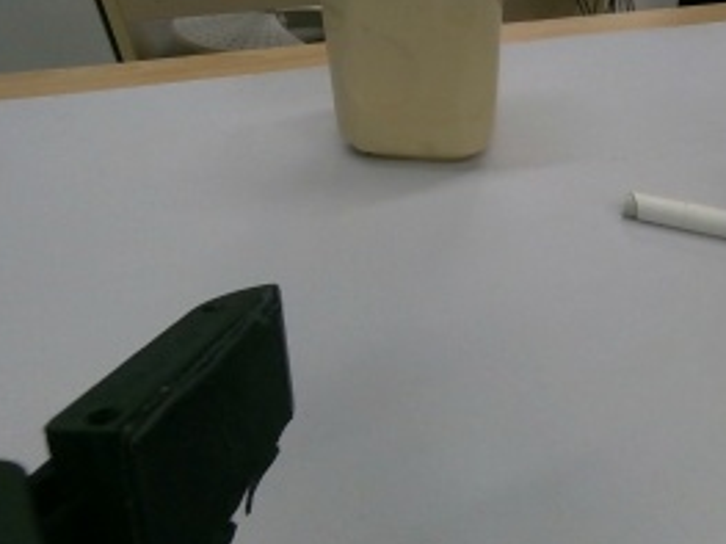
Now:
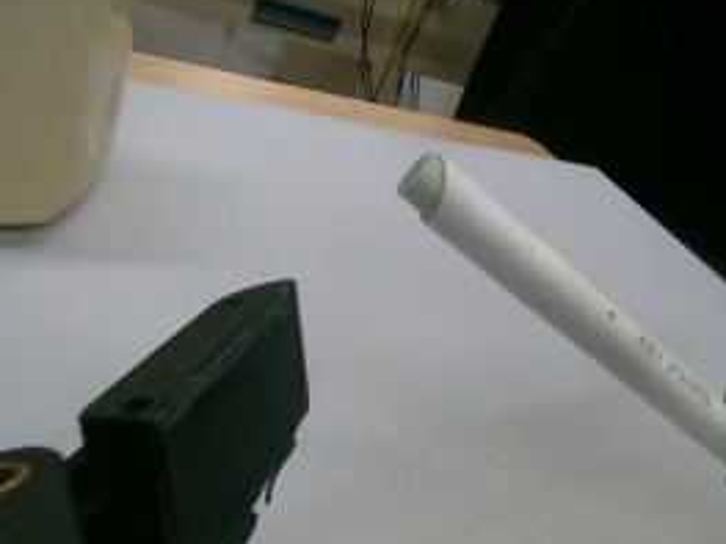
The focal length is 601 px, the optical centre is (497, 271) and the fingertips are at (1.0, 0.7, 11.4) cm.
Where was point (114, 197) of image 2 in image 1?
[503, 124]
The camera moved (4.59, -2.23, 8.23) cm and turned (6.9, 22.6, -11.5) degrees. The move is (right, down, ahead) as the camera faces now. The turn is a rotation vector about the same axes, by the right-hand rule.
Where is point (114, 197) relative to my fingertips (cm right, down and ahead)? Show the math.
In image 1: (503, 124)
Lens distortion: small
With the camera's turn undone = (503, 124) rotated by (-6.9, -22.6, 11.5) degrees = (283, 172)
Shift in x = 283 - 114 = 169 px
Pixels from centre = 283 - 497 = -214 px
Depth = (focal length × move right - pixels from centre × move ahead) / shift = (601 × 4.59 - (-214) × 8.23) / 169 = (2758.59 - (-1761.22)) / 169 = 4519.81 / 169 = 26.7 cm
Right of the camera ≈ -17.2 cm
Down from the camera ≈ -3.3 cm
From the fingertips = (right, down, depth) - fingertips = (-17.2, -3.3, 26.7) - (1.0, 0.7, 11.4) = (-18.2, -4.0, 15.3) cm
Would closing now pinch that exact spot? no
